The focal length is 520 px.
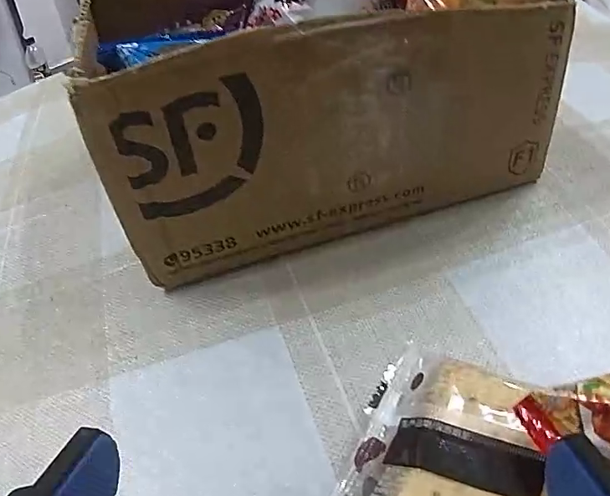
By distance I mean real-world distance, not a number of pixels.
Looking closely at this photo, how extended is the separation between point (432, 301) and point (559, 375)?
73 mm

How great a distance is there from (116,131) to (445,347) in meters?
0.17

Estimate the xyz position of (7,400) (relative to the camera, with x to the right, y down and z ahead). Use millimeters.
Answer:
(-163, 79, 238)

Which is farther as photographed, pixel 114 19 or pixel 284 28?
pixel 114 19

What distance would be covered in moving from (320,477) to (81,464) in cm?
12.3

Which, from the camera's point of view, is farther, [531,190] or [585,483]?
[531,190]

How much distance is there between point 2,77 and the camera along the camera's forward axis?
1768mm

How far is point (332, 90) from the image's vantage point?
0.688 feet

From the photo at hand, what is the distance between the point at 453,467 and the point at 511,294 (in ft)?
0.34

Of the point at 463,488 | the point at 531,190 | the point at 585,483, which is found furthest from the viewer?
the point at 531,190

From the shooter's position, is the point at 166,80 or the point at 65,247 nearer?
the point at 166,80

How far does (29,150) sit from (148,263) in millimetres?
270

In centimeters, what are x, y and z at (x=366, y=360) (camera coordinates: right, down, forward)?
(2.8, 5.1, 23.0)

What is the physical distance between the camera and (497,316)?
0.23 metres

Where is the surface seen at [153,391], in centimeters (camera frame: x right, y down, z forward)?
(-7.3, 6.8, 23.3)

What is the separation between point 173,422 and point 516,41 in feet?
0.78

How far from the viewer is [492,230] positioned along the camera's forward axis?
0.27 meters

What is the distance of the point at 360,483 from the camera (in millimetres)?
190

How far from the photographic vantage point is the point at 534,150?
27.0 cm

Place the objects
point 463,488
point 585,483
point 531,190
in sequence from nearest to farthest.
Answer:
1. point 585,483
2. point 463,488
3. point 531,190

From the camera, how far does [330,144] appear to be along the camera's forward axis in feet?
0.75

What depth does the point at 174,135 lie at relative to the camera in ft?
0.66

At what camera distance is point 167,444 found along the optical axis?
0.21 m
